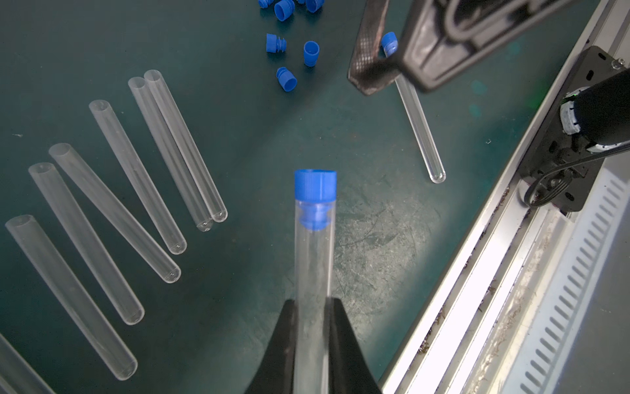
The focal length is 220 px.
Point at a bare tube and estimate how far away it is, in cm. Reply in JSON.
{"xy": [158, 127], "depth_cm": 20.5}
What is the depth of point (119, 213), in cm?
18.9
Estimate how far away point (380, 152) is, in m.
0.225
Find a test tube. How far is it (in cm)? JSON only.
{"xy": [55, 268], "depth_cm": 17.8}
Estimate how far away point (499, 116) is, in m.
0.248
